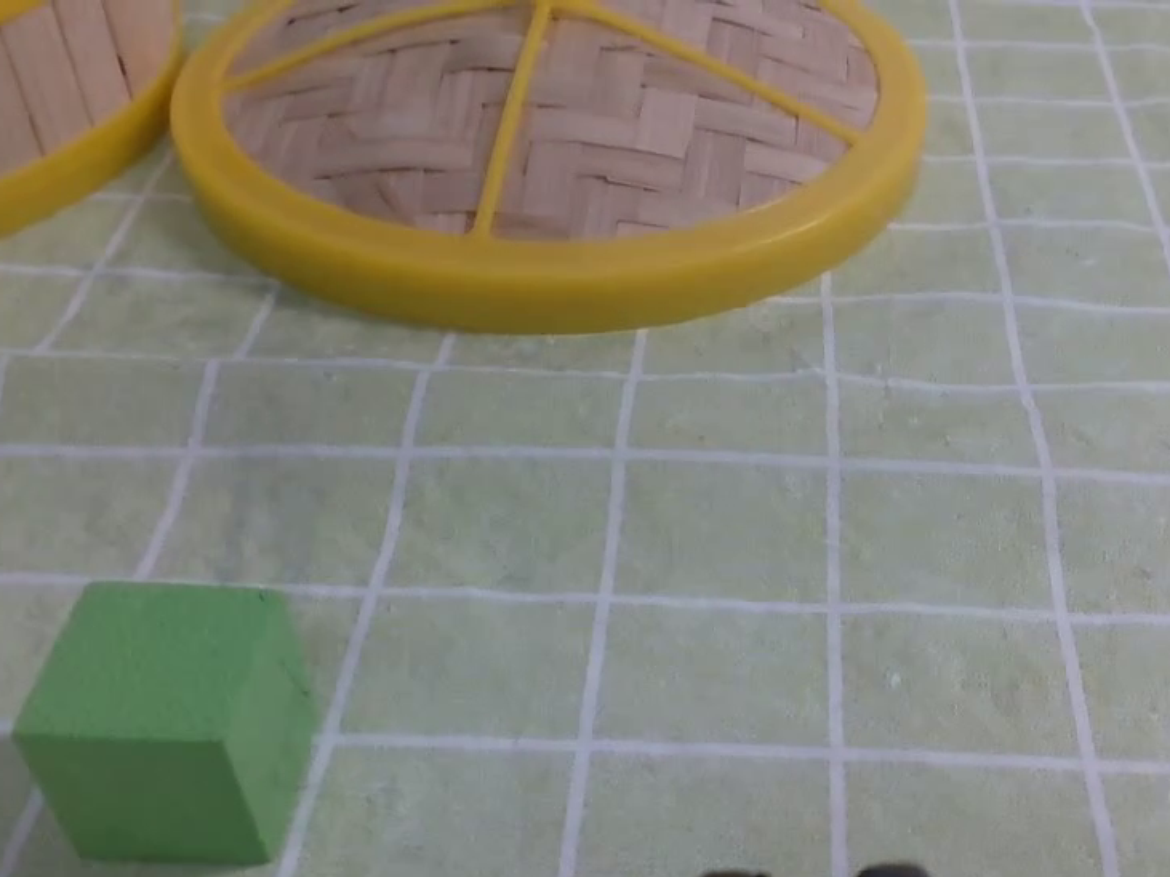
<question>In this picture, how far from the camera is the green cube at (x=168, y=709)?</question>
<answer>The camera is 23.6 cm from the green cube at (x=168, y=709).</answer>
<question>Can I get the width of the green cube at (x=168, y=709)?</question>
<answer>5.2 cm wide.</answer>
